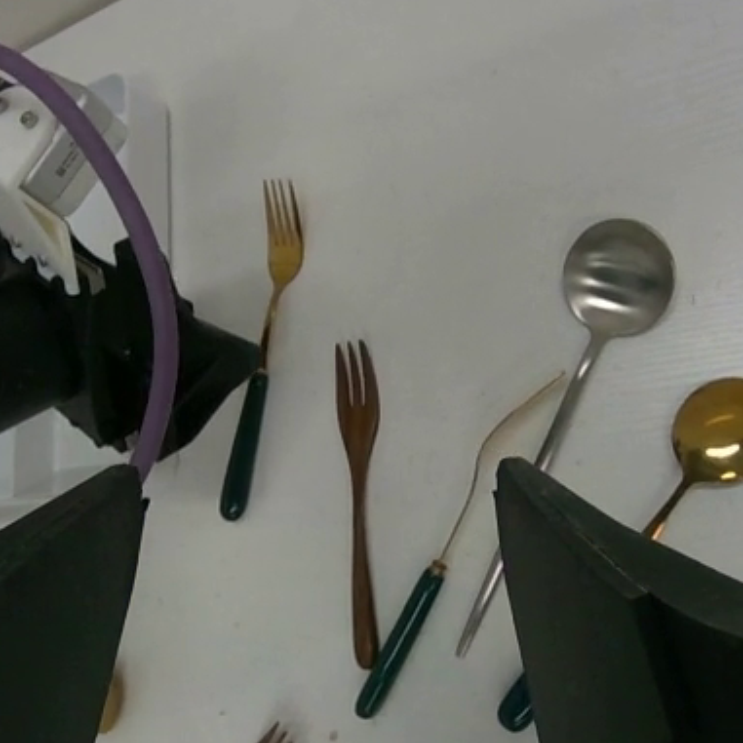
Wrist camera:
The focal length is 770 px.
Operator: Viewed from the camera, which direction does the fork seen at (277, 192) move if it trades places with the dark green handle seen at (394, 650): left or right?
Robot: Right.
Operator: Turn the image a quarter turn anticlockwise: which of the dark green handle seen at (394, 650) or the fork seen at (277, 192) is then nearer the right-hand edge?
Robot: The dark green handle.
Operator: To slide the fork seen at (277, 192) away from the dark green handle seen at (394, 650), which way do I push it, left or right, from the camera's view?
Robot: Left.
